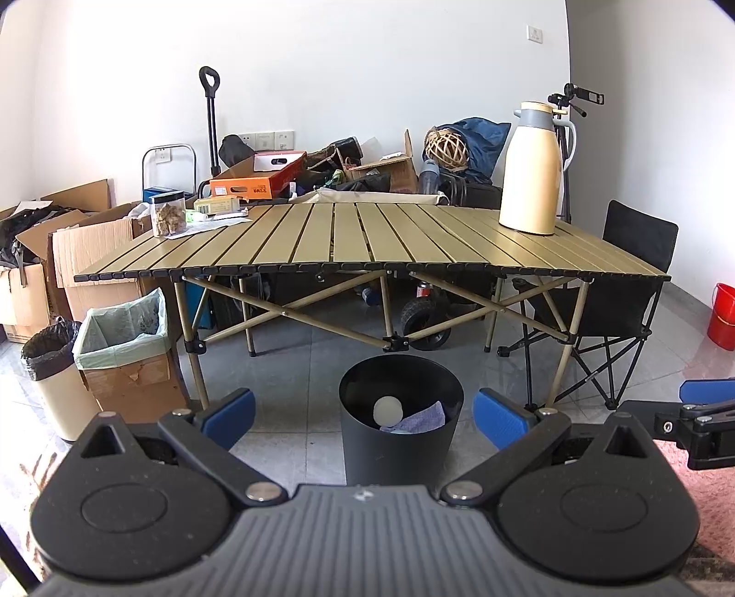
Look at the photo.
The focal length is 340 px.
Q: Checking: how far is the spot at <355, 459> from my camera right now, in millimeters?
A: Roughly 558 mm from the viewpoint.
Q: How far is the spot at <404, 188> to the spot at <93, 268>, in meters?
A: I'd say 0.957 m.
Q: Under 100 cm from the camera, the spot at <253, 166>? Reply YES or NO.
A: NO.
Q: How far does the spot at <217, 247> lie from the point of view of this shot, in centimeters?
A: Its depth is about 56.3 cm.
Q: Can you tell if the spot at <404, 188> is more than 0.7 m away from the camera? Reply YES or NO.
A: YES.
